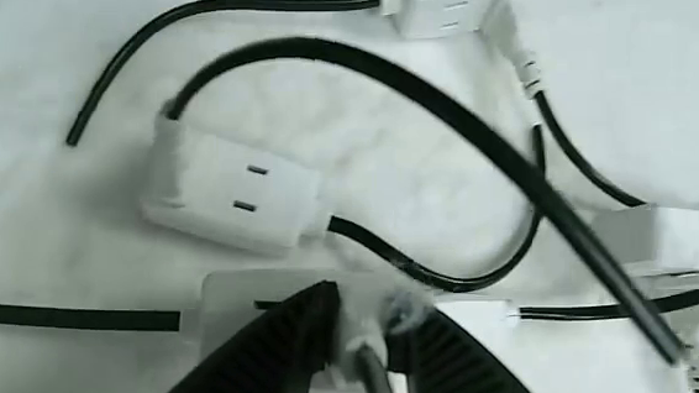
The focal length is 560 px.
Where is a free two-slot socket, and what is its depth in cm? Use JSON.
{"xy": [246, 190], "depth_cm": 16.7}
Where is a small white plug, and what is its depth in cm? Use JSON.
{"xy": [378, 316], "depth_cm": 12.4}
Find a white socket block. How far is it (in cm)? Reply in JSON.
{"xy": [234, 302], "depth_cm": 14.5}
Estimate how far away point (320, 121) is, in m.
0.20
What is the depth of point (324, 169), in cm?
19.3
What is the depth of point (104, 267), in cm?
17.0
